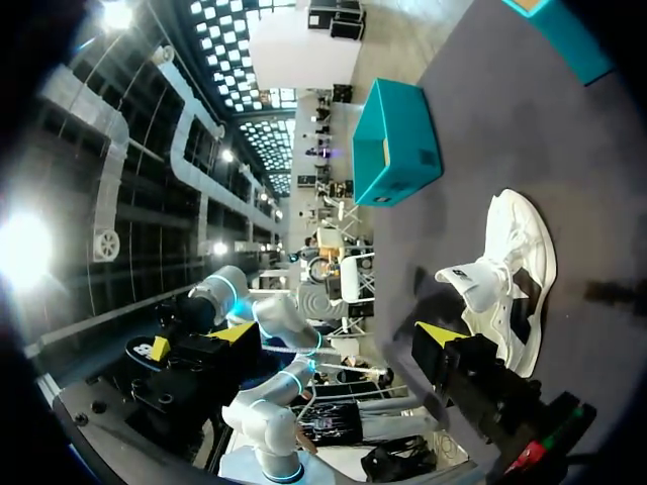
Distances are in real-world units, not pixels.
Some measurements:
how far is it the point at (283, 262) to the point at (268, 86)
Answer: Looks like 5.43 m.
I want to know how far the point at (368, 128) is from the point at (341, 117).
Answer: roughly 5.37 m
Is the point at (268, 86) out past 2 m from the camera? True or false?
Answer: True.
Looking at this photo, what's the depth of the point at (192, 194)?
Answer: Estimated at 5.02 m.
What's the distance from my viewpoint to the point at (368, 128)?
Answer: Roughly 0.68 m from the viewpoint.
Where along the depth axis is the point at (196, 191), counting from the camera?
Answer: The point at (196, 191) sits about 5.17 m away.
